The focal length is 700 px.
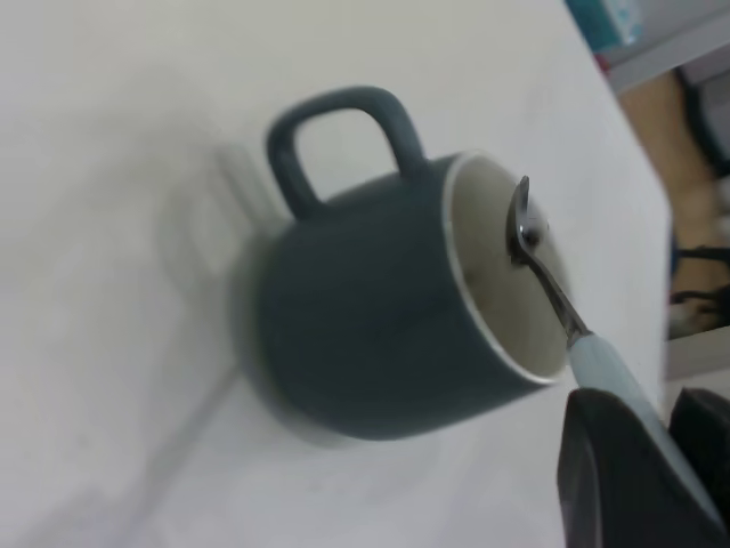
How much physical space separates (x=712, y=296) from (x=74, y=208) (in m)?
3.888

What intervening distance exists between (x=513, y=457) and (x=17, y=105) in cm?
27.9

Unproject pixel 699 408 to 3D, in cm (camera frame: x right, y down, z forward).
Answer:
(5.0, 1.9, 10.8)

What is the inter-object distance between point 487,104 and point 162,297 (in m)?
0.319

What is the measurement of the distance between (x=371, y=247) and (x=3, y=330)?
105 millimetres

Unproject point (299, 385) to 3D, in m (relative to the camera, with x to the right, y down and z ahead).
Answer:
(-0.026, 0.036, 0.245)

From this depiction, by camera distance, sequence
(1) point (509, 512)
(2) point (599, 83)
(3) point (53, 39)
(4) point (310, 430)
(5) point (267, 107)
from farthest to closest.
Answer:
(2) point (599, 83)
(1) point (509, 512)
(5) point (267, 107)
(4) point (310, 430)
(3) point (53, 39)

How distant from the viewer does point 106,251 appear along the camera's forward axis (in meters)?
0.223

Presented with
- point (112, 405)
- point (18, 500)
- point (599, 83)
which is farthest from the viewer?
point (599, 83)

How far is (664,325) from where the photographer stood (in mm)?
657

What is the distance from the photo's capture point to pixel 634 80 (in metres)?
1.546

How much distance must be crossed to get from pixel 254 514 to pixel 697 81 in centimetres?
507.4

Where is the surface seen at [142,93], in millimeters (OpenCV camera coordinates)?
(-83, -68, 253)

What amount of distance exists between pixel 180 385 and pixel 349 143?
0.156 m

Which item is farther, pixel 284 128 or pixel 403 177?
pixel 284 128

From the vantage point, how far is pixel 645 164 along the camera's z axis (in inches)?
30.27

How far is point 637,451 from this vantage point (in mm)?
103

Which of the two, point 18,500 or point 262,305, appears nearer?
point 18,500

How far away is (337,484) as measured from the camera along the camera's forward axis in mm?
266

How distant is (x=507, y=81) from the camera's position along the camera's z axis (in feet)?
1.723

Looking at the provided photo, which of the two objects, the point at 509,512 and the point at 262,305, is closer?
the point at 262,305

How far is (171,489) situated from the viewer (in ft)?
0.704

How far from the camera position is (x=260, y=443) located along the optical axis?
0.245 m
